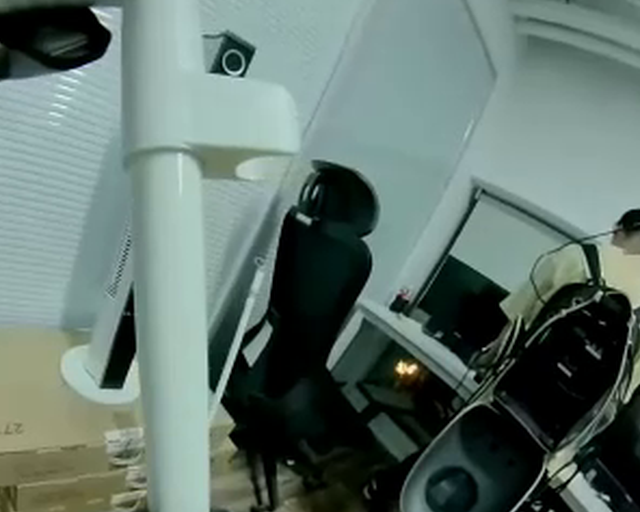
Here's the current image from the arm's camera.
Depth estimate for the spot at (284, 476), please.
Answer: ~128.2 cm
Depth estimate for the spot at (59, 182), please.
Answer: ~68.6 cm
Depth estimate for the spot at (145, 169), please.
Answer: ~8.7 cm
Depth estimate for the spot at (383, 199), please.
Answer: ~177.2 cm
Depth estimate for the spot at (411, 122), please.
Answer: ~167.4 cm
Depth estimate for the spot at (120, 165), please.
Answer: ~80.3 cm
